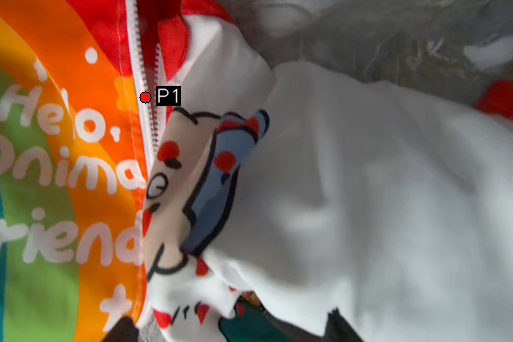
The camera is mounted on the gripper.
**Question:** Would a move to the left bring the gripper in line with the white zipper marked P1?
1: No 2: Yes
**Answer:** 2

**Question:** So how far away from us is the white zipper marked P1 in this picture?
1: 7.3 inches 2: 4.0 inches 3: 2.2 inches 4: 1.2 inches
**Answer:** 1

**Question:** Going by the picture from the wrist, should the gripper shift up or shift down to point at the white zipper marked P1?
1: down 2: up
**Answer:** 2

